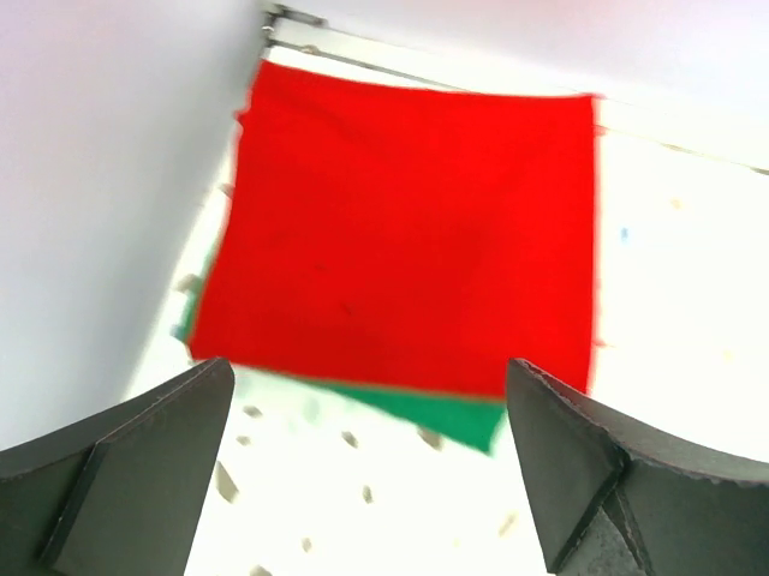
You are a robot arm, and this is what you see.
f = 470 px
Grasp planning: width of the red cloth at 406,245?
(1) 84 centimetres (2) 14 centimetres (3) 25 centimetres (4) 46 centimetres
3
